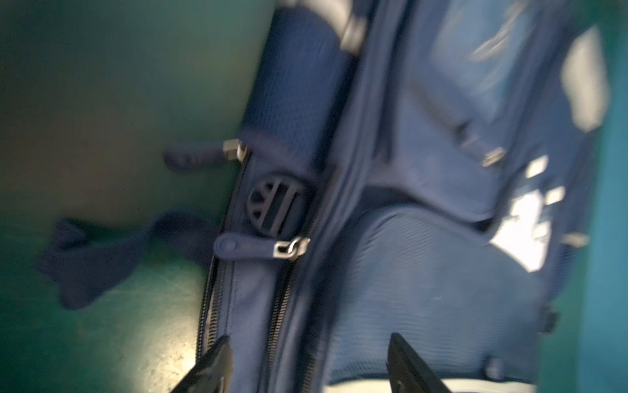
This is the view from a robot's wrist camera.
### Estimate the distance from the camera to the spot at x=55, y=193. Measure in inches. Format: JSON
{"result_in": 4.0}

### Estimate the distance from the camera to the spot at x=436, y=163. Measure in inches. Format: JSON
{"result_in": 5.0}

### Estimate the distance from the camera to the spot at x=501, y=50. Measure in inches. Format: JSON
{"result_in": 6.0}

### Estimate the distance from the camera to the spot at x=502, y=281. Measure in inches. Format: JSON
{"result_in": 6.9}

